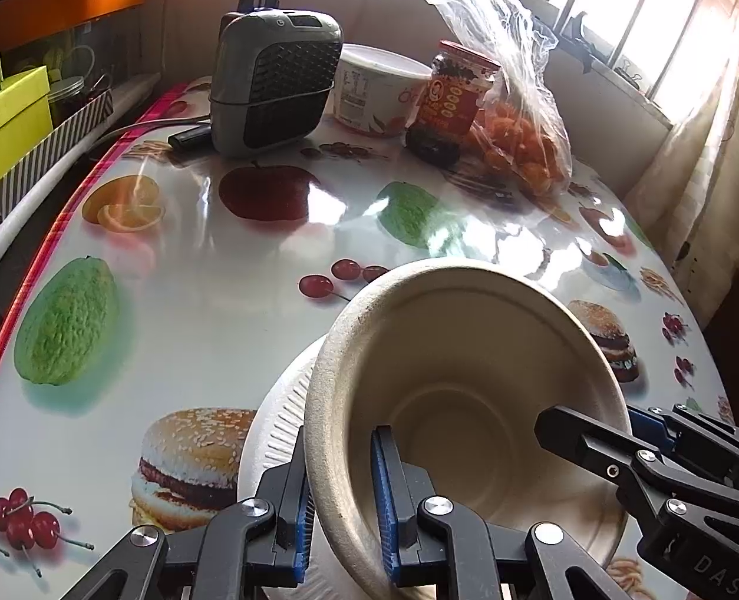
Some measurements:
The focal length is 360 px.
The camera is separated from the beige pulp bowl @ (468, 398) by 6.0 inches.
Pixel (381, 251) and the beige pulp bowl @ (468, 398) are 5.3 inches apart.
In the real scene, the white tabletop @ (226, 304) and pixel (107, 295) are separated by 3.0 inches, point to point.
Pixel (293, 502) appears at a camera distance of 3.0 inches.
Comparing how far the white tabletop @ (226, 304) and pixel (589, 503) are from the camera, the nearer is pixel (589, 503).
